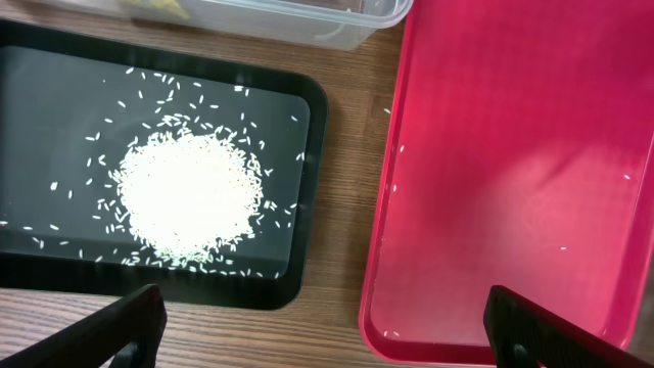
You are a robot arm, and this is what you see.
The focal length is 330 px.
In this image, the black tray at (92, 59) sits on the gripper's left.
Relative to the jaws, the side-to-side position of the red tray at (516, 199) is 18.7 cm to the right.
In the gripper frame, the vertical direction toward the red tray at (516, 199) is down.
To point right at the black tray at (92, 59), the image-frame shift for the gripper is up.
